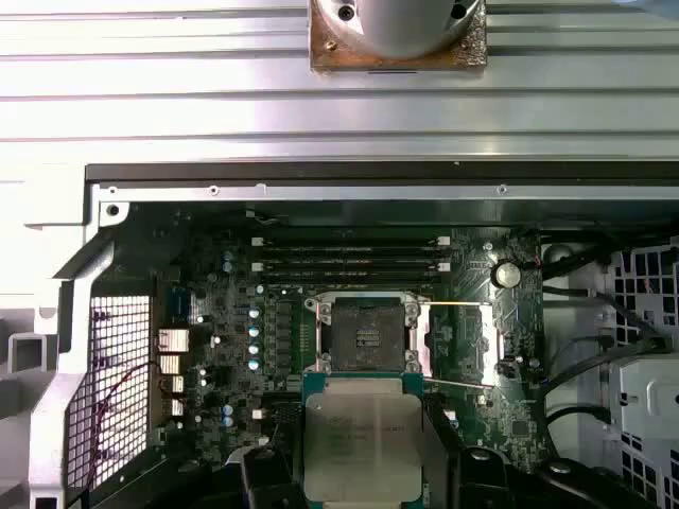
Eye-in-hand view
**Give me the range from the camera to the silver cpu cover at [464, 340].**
34.1 centimetres

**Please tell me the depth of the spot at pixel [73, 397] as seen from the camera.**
20.4 centimetres

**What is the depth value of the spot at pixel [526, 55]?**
37.7 centimetres

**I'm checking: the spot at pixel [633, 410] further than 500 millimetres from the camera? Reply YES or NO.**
NO

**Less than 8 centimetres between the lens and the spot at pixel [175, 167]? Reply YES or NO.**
NO

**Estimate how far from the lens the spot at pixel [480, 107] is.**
37.4 centimetres

